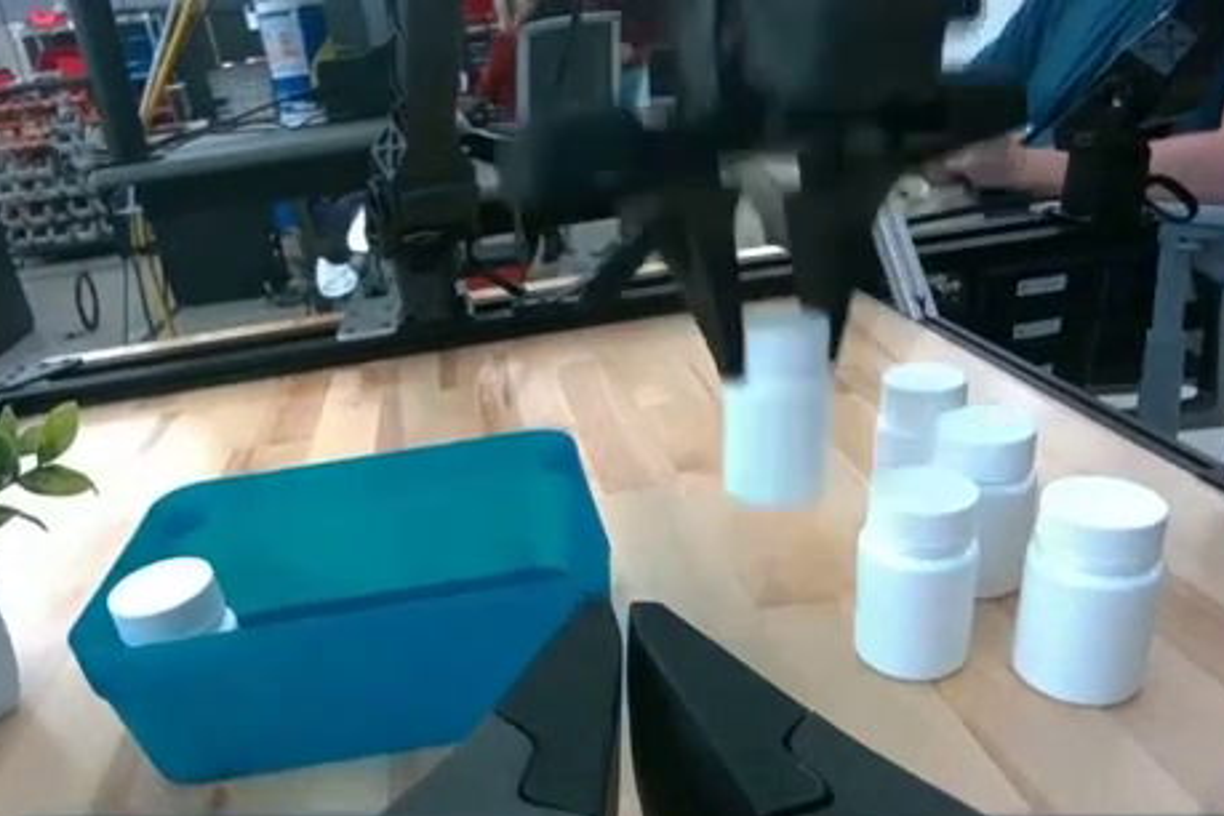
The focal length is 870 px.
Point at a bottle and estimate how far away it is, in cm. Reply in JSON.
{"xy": [1097, 550], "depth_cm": 27.3}
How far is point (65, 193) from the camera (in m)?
3.678
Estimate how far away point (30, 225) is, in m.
3.671
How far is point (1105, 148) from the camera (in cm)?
80.7
